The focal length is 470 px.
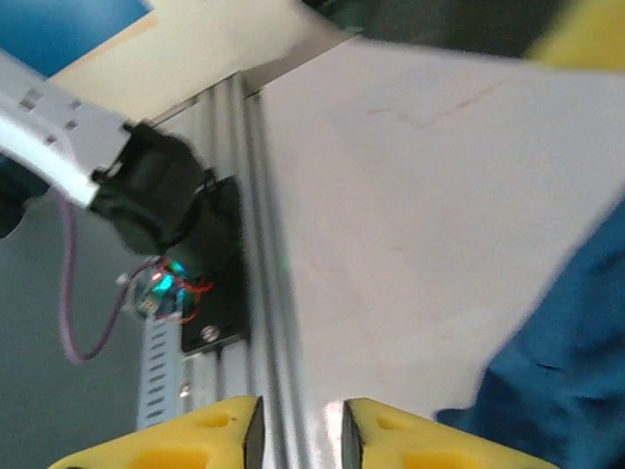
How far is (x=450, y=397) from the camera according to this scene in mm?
295

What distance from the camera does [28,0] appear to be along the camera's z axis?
53.1 cm

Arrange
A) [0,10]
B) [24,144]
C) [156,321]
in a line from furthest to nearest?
[0,10] > [156,321] > [24,144]

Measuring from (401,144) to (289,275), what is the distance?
6.33 inches

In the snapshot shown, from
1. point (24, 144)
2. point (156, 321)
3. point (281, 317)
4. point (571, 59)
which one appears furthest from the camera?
point (156, 321)

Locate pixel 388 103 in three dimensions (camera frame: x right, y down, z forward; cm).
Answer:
(7.6, -13.2, 48.2)

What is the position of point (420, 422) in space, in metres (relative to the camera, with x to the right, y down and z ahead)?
(0.018, 0.032, 0.078)

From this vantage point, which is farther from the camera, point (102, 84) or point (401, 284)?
point (102, 84)

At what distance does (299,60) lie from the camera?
664 millimetres

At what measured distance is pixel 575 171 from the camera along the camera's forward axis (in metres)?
0.348

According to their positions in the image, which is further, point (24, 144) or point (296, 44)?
point (296, 44)

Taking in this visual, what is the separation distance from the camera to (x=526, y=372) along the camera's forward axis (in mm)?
235

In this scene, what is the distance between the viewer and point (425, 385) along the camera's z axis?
0.307 m

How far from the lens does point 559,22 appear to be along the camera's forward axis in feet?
0.235

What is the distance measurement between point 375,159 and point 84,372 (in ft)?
1.167

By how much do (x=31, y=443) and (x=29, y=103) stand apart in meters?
0.322

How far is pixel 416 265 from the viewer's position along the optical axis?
36.2cm

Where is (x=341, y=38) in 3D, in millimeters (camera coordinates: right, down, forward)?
(39, -265, 646)

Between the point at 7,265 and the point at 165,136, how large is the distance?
0.440 m

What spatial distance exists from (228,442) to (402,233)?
0.326 m

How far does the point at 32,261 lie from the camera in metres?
0.622

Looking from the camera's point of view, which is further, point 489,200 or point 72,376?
point 72,376

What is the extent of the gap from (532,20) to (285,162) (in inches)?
17.23
